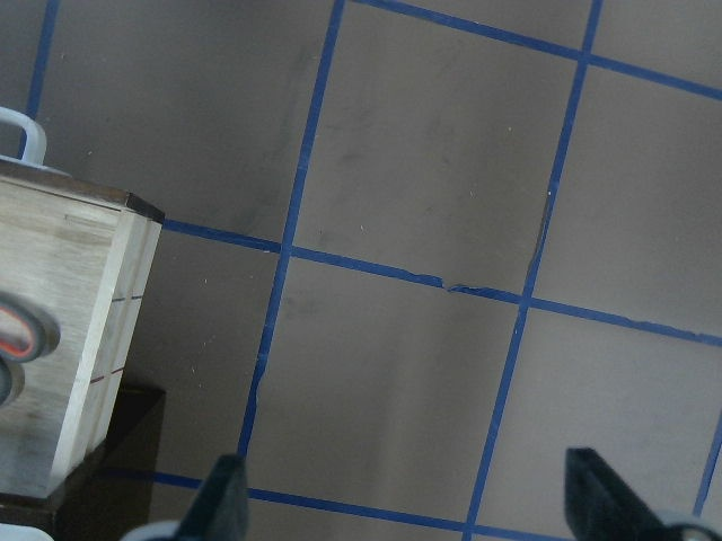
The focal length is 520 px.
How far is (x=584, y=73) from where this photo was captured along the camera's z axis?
1.635 feet

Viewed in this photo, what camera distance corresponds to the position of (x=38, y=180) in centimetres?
30.7

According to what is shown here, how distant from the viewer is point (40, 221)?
368 millimetres

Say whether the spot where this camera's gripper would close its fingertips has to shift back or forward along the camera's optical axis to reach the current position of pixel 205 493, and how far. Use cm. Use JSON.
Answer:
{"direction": "back", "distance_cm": 3.8}

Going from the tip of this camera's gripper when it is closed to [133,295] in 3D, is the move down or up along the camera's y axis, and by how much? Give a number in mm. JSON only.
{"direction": "up", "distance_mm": 42}

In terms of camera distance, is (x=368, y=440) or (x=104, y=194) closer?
(x=104, y=194)

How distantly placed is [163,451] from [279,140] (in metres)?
0.32

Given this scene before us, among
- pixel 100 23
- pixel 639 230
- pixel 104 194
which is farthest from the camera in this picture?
pixel 639 230

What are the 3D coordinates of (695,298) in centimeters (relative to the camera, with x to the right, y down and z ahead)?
(33.7, 2.6, 52.9)

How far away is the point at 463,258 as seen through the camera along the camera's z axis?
50.6cm

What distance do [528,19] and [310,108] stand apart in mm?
221

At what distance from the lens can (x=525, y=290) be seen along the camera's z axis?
0.51 meters

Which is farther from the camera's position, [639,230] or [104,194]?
[639,230]

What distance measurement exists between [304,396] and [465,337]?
0.17m

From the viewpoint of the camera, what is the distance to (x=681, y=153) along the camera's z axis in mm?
513

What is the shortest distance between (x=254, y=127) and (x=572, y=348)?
37.5 centimetres

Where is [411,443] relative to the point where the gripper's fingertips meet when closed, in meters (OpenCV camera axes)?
(0.036, 0.112, 0.359)

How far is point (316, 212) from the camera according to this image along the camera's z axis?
491 mm

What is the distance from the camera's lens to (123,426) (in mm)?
408

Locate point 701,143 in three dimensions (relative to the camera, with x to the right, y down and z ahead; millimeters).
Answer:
(334, -127, 514)

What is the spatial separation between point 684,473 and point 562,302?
231mm

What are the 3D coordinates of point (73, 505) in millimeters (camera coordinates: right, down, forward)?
(-173, 140, 312)

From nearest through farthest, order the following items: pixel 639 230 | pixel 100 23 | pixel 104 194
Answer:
pixel 104 194
pixel 100 23
pixel 639 230

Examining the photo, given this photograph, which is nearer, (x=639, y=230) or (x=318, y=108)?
(x=318, y=108)

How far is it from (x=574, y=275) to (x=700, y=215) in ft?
0.46

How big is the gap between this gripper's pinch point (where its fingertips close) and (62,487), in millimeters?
255

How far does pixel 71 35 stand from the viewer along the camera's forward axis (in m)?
0.46
